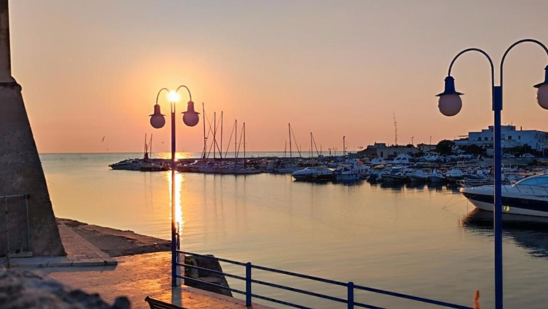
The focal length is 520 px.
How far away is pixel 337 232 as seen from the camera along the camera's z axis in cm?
3411

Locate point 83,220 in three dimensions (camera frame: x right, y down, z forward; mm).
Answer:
(-15169, 5242, 41049)

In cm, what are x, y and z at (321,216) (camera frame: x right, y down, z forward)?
(384, 500, 4217)

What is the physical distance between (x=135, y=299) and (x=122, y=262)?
441 cm

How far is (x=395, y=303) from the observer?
17192mm

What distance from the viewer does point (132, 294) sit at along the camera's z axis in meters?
11.0

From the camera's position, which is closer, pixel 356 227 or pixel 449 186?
pixel 356 227

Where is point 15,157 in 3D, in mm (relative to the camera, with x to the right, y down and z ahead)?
(-7178, 89, 14230)

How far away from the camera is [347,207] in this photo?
4790cm

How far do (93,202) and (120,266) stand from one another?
43.0 m

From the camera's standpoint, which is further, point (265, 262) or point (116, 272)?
point (265, 262)

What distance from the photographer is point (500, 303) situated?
22.9 ft

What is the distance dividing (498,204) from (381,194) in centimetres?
5322

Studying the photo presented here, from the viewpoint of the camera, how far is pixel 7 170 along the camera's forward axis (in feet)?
46.1

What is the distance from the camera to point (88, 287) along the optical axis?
1136cm

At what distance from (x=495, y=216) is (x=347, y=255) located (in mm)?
19035

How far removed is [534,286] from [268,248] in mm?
12986

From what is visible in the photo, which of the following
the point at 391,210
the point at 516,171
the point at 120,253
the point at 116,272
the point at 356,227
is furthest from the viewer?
the point at 516,171

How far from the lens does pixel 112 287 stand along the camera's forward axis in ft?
38.2

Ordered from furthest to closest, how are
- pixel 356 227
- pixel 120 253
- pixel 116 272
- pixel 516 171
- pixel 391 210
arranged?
pixel 516 171 > pixel 391 210 > pixel 356 227 > pixel 120 253 > pixel 116 272

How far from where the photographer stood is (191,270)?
15270mm

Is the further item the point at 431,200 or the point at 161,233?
the point at 431,200

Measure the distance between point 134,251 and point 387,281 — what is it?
9.70m
